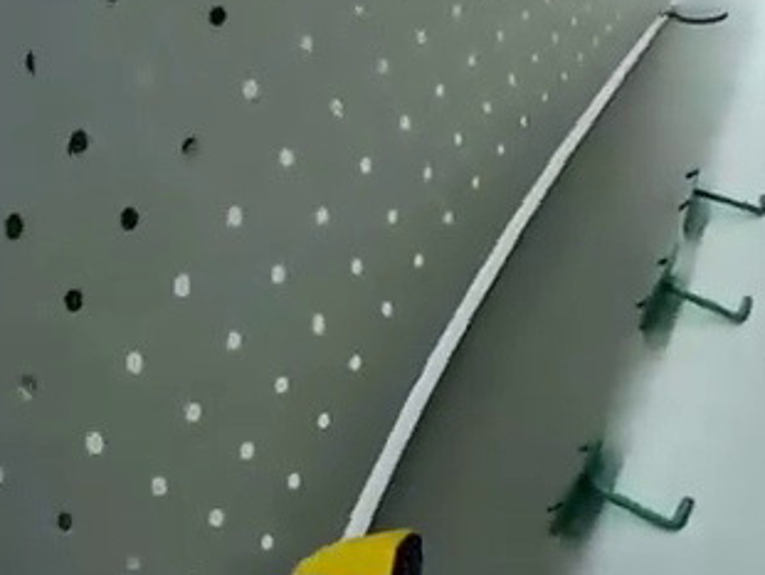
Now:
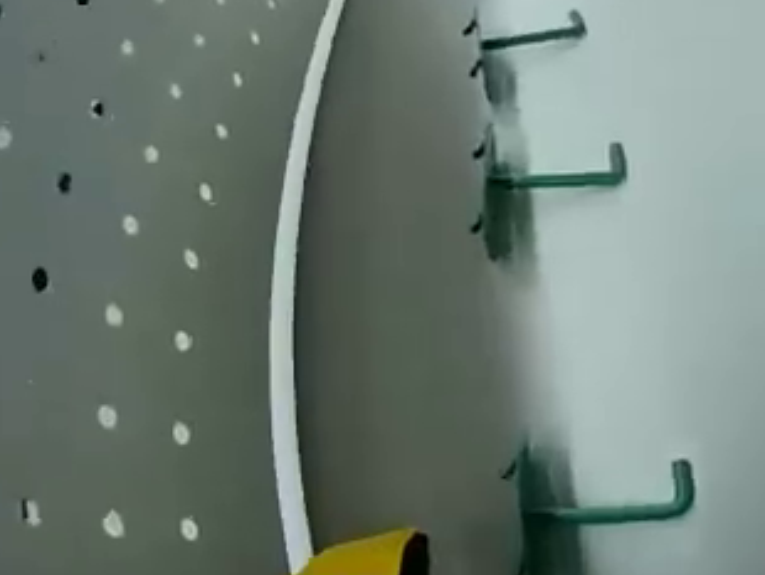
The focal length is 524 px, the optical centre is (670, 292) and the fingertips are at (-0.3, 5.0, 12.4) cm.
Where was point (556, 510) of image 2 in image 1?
[600, 485]
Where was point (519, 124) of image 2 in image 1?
[695, 256]
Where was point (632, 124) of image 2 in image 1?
out of view
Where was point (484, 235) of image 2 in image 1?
[643, 311]
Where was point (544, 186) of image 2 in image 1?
[692, 301]
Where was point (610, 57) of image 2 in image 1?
out of view
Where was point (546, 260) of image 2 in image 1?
[673, 346]
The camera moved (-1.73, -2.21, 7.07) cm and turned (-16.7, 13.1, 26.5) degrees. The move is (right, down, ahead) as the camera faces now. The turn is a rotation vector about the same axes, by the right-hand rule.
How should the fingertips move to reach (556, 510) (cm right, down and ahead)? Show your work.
Match in image 1: (600, 485)
Lens distortion: large, but it has little effect on this depth
Corrected for the turn = (600, 485) rotated by (16.7, -13.1, -26.5) degrees = (544, 370)
Shift in y = 370 − 510 = -140 px
Pixels from centre = 370 − 292 = 78 px
Depth = (focal length × move down − pixels from centre × move ahead) ÷ shift = (524 × (-2.21) − 78 × 7.07) ÷ (-140) = (-1158.04 − 551.46) ÷ (-140) = -1709.5 ÷ (-140) = 12.2 cm
Right of the camera ≈ -2.9 cm
Down from the camera ≈ 5.5 cm
Offset = (right, down, depth) − fingertips = (-2.9, 5.5, 12.2) − (-0.3, 5.0, 12.4) = (-2.6, 0.5, -0.2) cm
Between the fingers? maybe
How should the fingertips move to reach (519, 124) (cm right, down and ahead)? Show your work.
Match in image 1: (695, 256)
Lens distortion: small
Corrected for the turn = (695, 256) rotated by (16.7, -13.1, -26.5) degrees = (518, 118)
Shift in y = 118 − 124 = -6 px, too small to triangulate
Depth ≈ 16.8 cm
Right of the camera ≈ -5.2 cm
Down from the camera ≈ -5.8 cm
Offset = (right, down, depth) − fingertips = (-5.2, -5.8, 16.8) − (-0.3, 5.0, 12.4) = (-4.9, -10.8, 4.4) cm
Between the fingers? no
